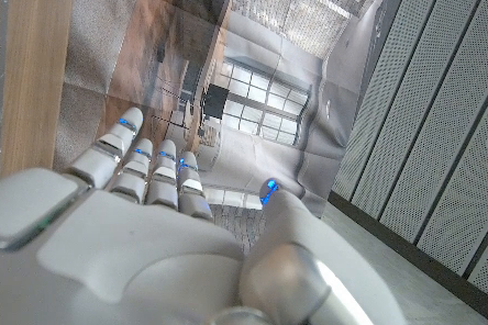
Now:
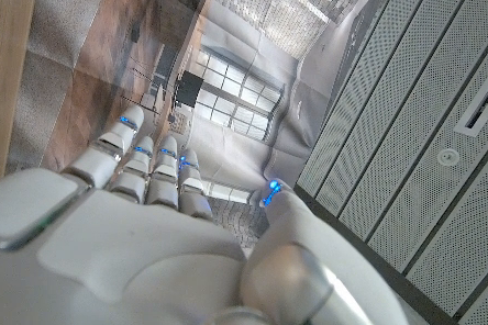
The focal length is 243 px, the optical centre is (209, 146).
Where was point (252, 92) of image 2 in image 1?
[278, 97]
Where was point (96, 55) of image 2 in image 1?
[126, 79]
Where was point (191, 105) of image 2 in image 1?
[219, 117]
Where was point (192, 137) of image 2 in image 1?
[223, 149]
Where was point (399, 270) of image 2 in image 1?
[458, 272]
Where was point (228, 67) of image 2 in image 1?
[252, 75]
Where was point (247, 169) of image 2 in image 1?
[280, 176]
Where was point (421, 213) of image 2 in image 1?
[476, 207]
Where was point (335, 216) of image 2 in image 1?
[375, 218]
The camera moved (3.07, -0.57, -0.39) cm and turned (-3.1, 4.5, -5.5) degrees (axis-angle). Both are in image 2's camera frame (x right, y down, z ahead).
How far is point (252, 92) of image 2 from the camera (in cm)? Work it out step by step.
Same point in image 1: (278, 97)
Lens distortion: small
Corrected for the turn = (278, 97) rotated by (3.1, -4.5, 5.5) degrees = (263, 90)
Disparity in x = 263 - 252 = 11 px
Pixels from centre = 263 - 209 = 54 px
Depth = (focal length * move right - pixels from centre * move ahead) / disparity = (243 * 3.07 - 54 * (-0.39)) / 11 = (746.01 - (-21.06)) / 11 = 767.07 / 11 = 69.7 cm
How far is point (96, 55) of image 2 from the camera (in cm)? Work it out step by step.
Same point in image 1: (126, 79)
Lens distortion: small, but non-square pixels can throw off triangulation
Depth by eye: about 51.6 cm
